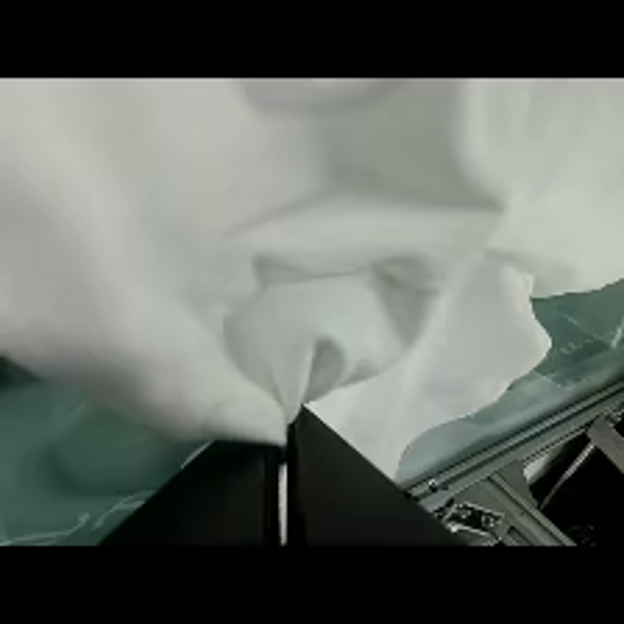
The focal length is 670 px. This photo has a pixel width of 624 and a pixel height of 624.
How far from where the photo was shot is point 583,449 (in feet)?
1.70

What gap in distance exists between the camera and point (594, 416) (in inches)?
19.29
